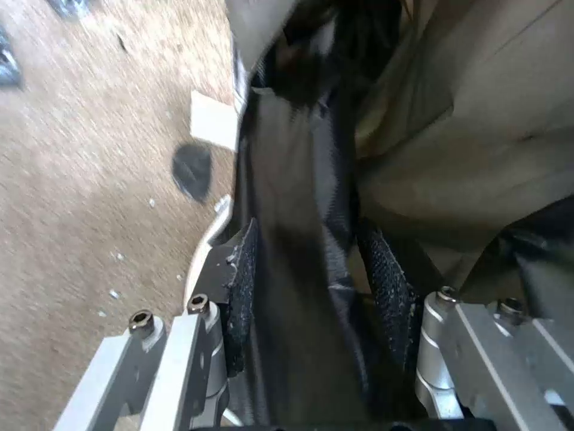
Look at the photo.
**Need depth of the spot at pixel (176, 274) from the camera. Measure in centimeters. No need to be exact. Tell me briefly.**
Measured from the camera, the spot at pixel (176, 274) is 33 cm away.

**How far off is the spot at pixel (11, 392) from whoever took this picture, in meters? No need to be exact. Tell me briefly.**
Seen from the camera, the spot at pixel (11, 392) lies at a depth of 0.23 m.

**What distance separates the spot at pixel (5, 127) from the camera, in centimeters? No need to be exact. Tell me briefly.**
The spot at pixel (5, 127) sits 27 cm from the camera.

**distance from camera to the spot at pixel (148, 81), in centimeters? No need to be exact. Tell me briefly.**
From the lens, the spot at pixel (148, 81) is about 36 cm away.

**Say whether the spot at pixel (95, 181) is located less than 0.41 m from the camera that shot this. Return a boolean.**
true

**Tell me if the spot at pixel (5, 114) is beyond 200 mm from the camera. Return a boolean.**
true

